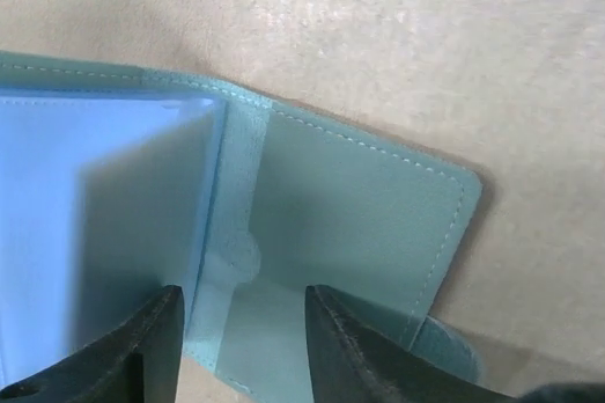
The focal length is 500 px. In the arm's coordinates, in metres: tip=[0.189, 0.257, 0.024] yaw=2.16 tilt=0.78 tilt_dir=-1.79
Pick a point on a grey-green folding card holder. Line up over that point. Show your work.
Grey-green folding card holder: pixel (340, 210)
Going straight down, the gripper lands at: (269, 280)
Offset right in the image ≈ 0.023 m
Offset up in the image ≈ 0.027 m
Image right, in the arm's axes = (cos(yaw), sin(yaw)) = (cos(2.16), sin(2.16)) = (-0.556, 0.831)
Image up, in the arm's axes = (-sin(yaw), cos(yaw)) = (-0.831, -0.556)
Move = offset right · image right + offset up · image up = 0.023 · (-0.556, 0.831) + 0.027 · (-0.831, -0.556) = (-0.035, 0.004) m
Target = tip + move = (0.189, 0.257) + (-0.035, 0.004) = (0.154, 0.261) m
Distance to move = √((-0.035)² + 0.004²) = 0.035 m
Lined up already (within 0.02 m)? 0.035 ≥ 0.02, so no
